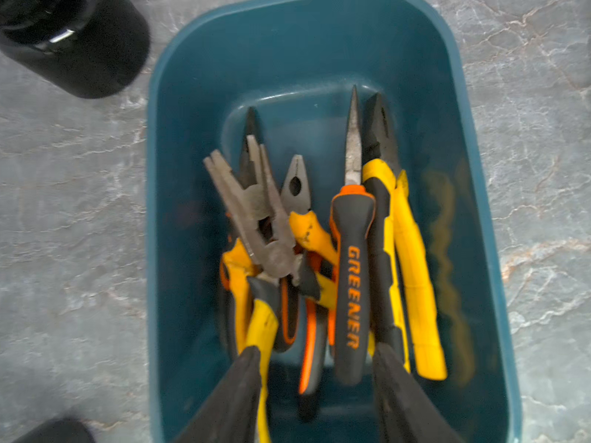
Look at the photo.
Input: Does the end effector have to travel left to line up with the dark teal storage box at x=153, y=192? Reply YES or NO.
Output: YES
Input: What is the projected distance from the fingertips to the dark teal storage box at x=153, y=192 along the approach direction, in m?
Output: 0.057 m
